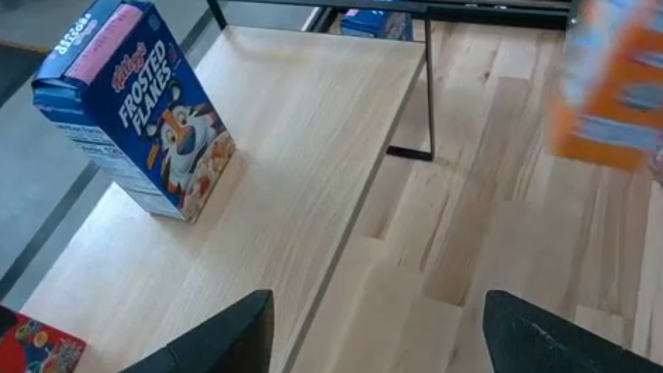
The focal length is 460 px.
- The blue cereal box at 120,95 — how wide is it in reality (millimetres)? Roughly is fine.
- ~80 mm.
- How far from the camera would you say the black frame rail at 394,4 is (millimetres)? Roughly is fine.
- ~398 mm.
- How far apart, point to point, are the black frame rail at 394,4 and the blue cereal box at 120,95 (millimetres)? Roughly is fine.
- ~262 mm.
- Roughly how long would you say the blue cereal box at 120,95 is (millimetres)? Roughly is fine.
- ~123 mm.
